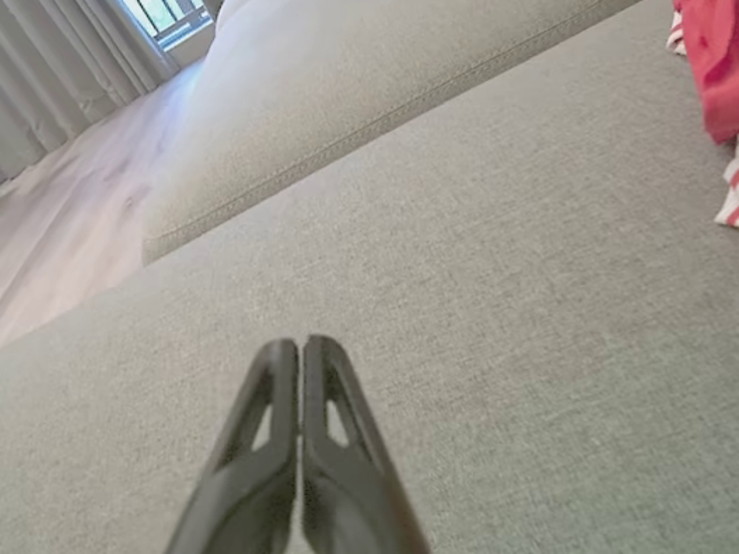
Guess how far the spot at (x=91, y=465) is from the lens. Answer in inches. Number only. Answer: 11.1
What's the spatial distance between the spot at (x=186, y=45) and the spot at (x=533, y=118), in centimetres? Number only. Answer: 358.9
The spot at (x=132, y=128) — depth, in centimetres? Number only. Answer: 306.1
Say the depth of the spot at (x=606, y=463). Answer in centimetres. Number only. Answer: 18.8
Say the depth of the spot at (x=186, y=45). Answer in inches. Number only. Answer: 141.5
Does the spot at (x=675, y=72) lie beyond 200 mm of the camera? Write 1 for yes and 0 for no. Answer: 1
